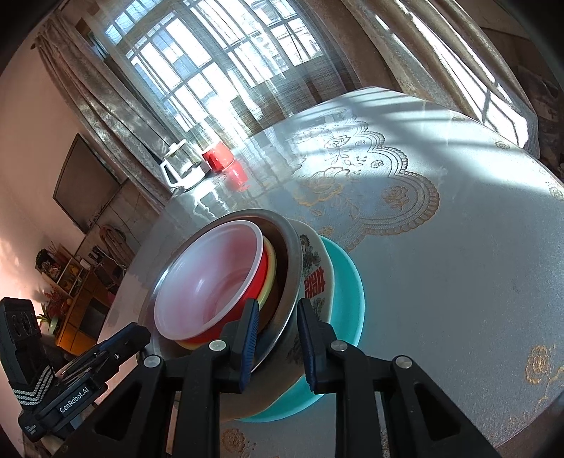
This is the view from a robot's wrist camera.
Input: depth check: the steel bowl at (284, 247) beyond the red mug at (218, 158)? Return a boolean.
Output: false
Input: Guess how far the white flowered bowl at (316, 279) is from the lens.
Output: Somewhere near 0.146 m.
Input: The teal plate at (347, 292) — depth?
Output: Around 0.165 m.
